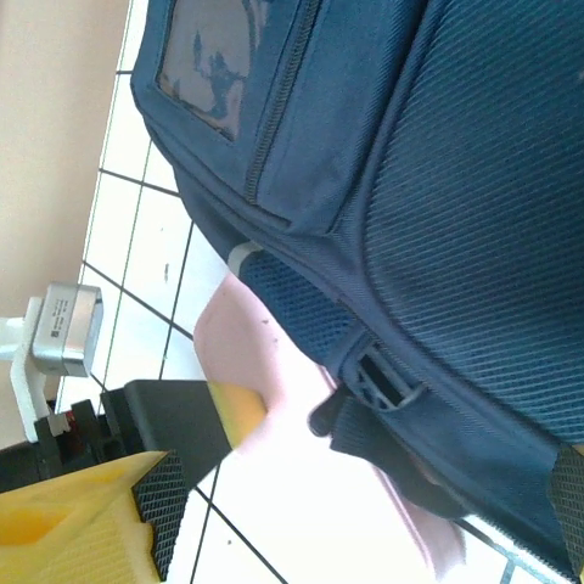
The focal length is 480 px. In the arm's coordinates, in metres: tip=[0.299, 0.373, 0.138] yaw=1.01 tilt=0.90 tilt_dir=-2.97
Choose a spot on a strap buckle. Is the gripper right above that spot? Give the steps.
Strap buckle: pixel (376, 383)
Where the gripper would land: (495, 440)
Gap right in the picture ≈ -0.042 m
Gap up in the picture ≈ 0.016 m
Picture right, in the arm's axes = (cos(yaw), sin(yaw)) = (cos(1.01), sin(1.01)) = (0.532, 0.847)
Picture up, in the arm's axes = (-sin(yaw), cos(yaw)) = (-0.847, 0.532)
Move = gap right · picture right + gap up · picture up = -0.042 · (0.532, 0.847) + 0.016 · (-0.847, 0.532) = (-0.036, -0.027) m
New position = tip + move = (0.299, 0.373) + (-0.036, -0.027) = (0.263, 0.346) m
Distance to move = √((-0.036)² + (-0.027)²) = 0.045 m
Lined up (within 0.02 m)? 0.045 ≥ 0.02, so no
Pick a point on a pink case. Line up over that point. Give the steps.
Pink case: pixel (242, 347)
Where the gripper would land: (495, 440)
Gap right in the picture ≈ -0.192 m
Gap up in the picture ≈ 0.038 m
Picture right, in the arm's axes = (cos(yaw), sin(yaw)) = (cos(1.01), sin(1.01)) = (0.532, 0.847)
Picture up, in the arm's axes = (-sin(yaw), cos(yaw)) = (-0.847, 0.532)
Move = gap right · picture right + gap up · picture up = -0.192 · (0.532, 0.847) + 0.038 · (-0.847, 0.532) = (-0.134, -0.142) m
New position = tip + move = (0.299, 0.373) + (-0.134, -0.142) = (0.165, 0.231) m
Distance to move = √((-0.134)² + (-0.142)²) = 0.195 m
Lined up already (within 0.02 m)? 0.195 ≥ 0.02, so no
